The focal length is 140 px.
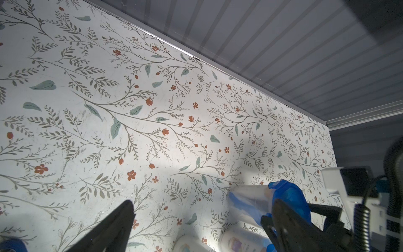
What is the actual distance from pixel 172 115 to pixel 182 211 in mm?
198

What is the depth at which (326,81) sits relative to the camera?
1.654 feet

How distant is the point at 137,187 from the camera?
0.27m

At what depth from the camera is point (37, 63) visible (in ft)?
0.82

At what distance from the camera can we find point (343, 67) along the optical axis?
446mm

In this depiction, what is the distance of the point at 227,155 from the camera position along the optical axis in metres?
0.38

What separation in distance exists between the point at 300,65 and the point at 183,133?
0.44 meters

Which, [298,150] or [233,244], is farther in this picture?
[298,150]

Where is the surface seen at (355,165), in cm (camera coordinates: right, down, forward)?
(68.3, 16.3, 61.9)

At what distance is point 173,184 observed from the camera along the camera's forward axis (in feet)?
0.97

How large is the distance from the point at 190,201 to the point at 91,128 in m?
0.24

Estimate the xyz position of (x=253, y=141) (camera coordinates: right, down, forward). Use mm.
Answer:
(166, 45, 439)

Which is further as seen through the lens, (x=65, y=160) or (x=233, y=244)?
(x=233, y=244)

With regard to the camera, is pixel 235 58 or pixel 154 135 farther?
pixel 235 58

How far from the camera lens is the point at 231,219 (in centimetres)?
33.4

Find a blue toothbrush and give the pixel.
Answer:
[239, 201]

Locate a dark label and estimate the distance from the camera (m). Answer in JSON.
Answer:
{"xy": [237, 240], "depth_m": 0.274}

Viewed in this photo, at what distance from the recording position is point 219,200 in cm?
33.4

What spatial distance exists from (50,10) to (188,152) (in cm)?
39.0
